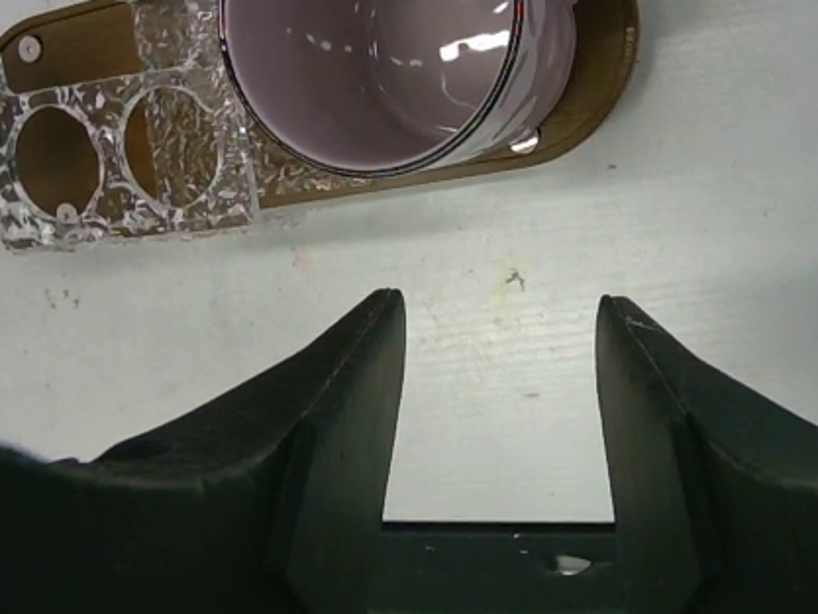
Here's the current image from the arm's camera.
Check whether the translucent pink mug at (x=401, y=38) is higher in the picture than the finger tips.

Yes.

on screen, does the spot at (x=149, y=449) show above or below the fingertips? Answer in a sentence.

The spot at (x=149, y=449) appears below the fingertips in the camera image.

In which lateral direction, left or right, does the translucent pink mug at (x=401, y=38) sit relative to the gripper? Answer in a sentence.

In this image, the translucent pink mug at (x=401, y=38) sits on the gripper's left.

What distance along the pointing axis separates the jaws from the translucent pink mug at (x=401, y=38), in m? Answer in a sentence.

Moving straight along its axis, the tool tip reaches the level of the translucent pink mug at (x=401, y=38) after 0.148 meters.

